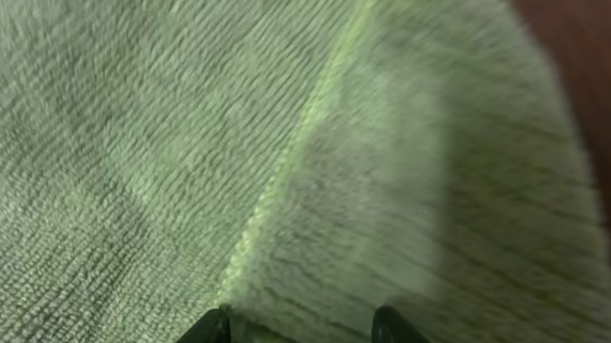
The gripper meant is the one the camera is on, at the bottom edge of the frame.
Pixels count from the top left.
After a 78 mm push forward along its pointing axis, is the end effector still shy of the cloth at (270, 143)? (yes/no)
no
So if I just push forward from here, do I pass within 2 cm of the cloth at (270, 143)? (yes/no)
no
